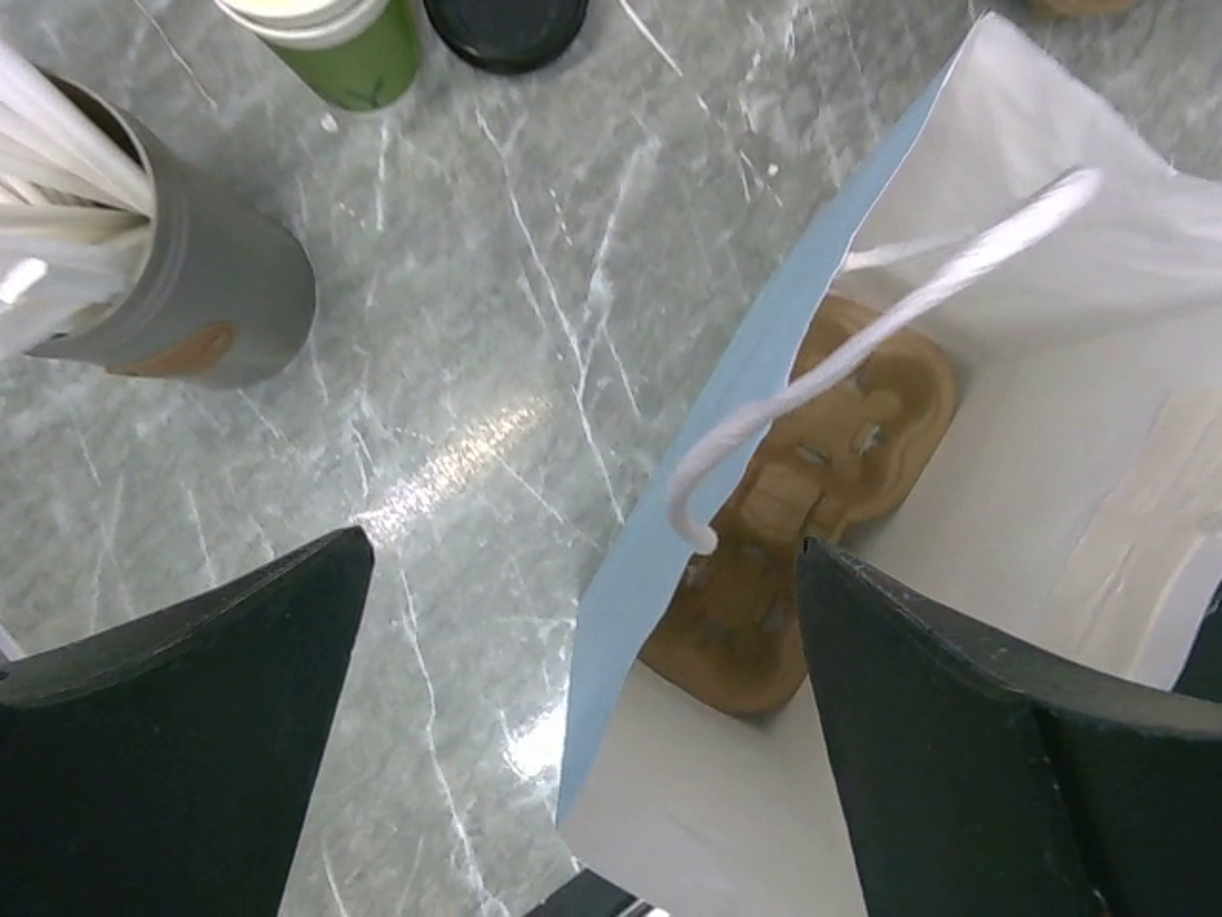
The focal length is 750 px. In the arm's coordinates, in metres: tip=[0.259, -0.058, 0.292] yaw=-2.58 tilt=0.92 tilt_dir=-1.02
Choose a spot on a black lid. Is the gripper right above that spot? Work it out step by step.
Black lid: at (503, 37)
Spot straight below the gripper: (597, 515)
Error right in the image ≈ -0.054 m
Error up in the image ≈ 0.264 m
Image right, in the arm's axes = (cos(yaw), sin(yaw)) = (cos(-2.58), sin(-2.58)) = (-0.846, -0.533)
Image up, in the arm's axes = (-sin(yaw), cos(yaw)) = (0.533, -0.846)
Move = error right · image right + error up · image up = -0.054 · (-0.846, -0.533) + 0.264 · (0.533, -0.846) = (0.186, -0.195) m
New position = tip + move = (0.259, -0.058) + (0.186, -0.195) = (0.445, -0.253) m
Distance to move = √(0.186² + (-0.195)²) = 0.269 m
Lined up (within 0.02 m)? 0.269 ≥ 0.02, so no
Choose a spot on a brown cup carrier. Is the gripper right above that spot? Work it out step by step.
Brown cup carrier: at (842, 459)
Spot straight below the gripper: (597, 515)
Error right in the image ≈ 0.135 m
Error up in the image ≈ 0.032 m
Image right, in the arm's axes = (cos(yaw), sin(yaw)) = (cos(-2.58), sin(-2.58)) = (-0.846, -0.533)
Image up, in the arm's axes = (-sin(yaw), cos(yaw)) = (0.533, -0.846)
Move = error right · image right + error up · image up = 0.135 · (-0.846, -0.533) + 0.032 · (0.533, -0.846) = (-0.097, -0.099) m
New position = tip + move = (0.259, -0.058) + (-0.097, -0.099) = (0.162, -0.157) m
Distance to move = √((-0.097)² + (-0.099)²) = 0.139 m
Lined up (within 0.02 m)? 0.139 ≥ 0.02, so no
